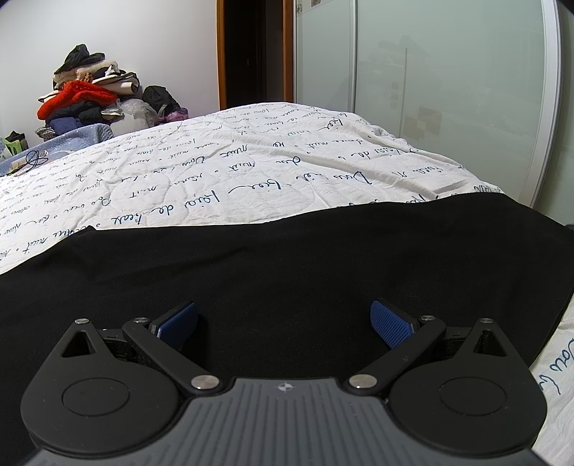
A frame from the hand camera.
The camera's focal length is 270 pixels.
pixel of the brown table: Brown table not visible.
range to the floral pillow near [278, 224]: No floral pillow in view.
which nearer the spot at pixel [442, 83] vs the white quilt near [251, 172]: The white quilt near [251, 172].
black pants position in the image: [287, 258]
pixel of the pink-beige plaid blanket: Can't see any pink-beige plaid blanket.
